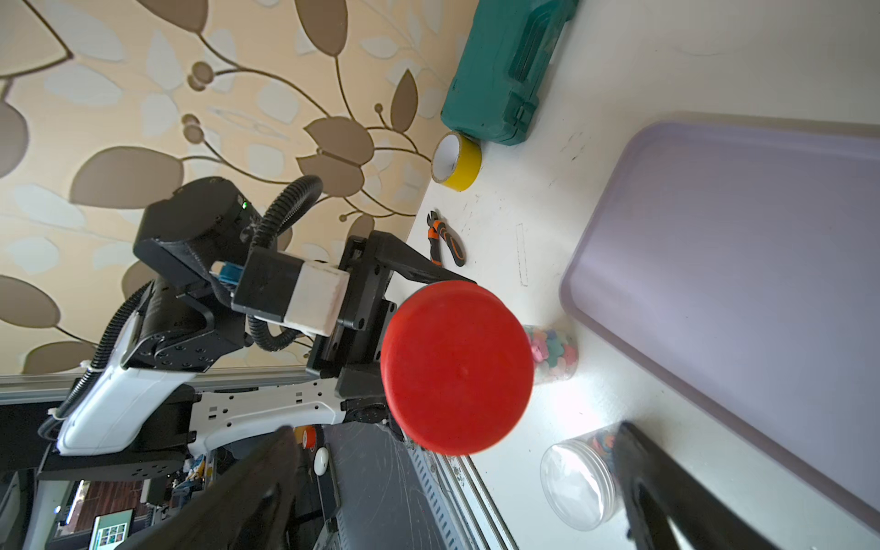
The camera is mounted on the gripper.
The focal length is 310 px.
Question: Tell me the coordinates of the red lid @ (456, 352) in the camera's frame of reference, where the axes are x forward, y right, z up, in cm.
Answer: (12.0, 0.4, -3.0)

Question: Where would the yellow tape roll be in the camera's coordinate system (x forward, y right, z up)? Give x, y, z in cm.
Answer: (52.3, 1.6, 17.0)

